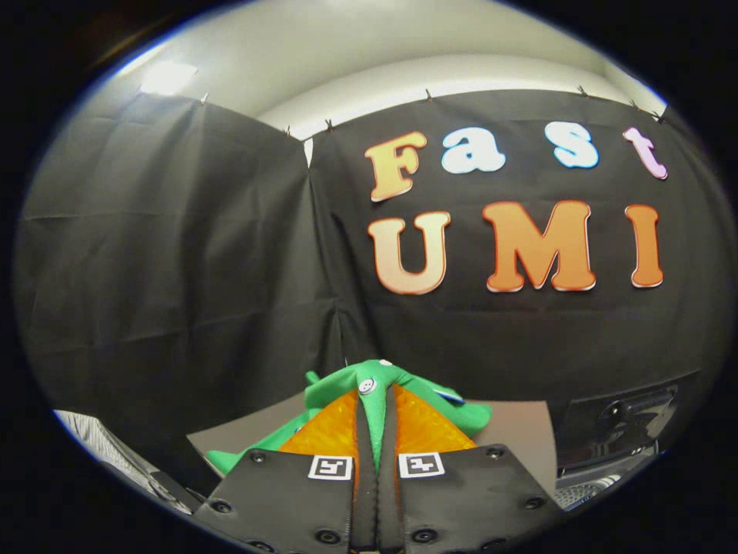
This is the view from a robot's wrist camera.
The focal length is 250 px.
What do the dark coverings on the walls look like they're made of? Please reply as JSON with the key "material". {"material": "fabric"}
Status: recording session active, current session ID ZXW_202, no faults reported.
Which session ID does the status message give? The current session ID is ZXW_202.
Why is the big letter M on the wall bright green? It isn't green; it's orange.
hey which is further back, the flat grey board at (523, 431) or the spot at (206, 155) the spot at (206, 155)
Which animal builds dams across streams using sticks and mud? The beaver
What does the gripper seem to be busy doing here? Picking up or handling a soft green item
